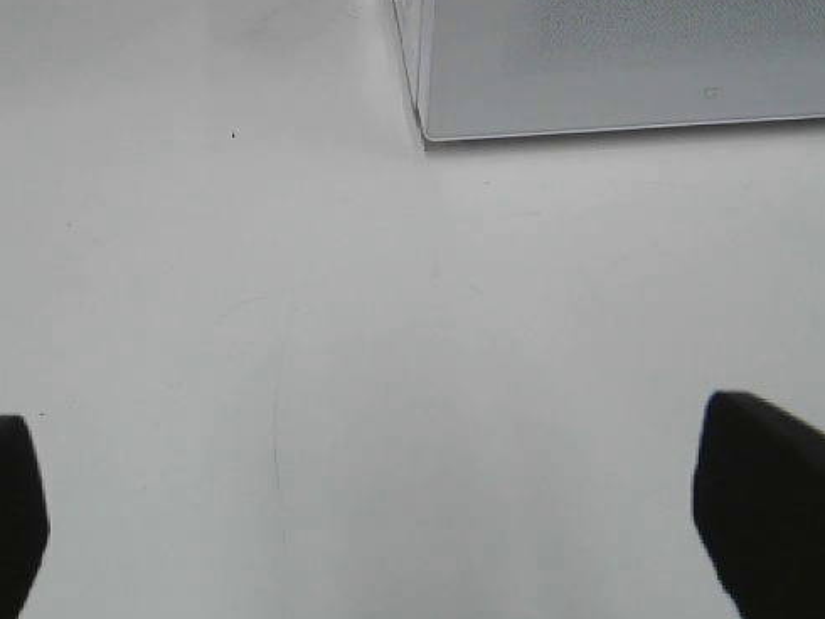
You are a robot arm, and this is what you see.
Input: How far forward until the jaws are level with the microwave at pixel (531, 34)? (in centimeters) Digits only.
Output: 39.6
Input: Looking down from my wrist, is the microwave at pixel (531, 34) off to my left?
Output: nope
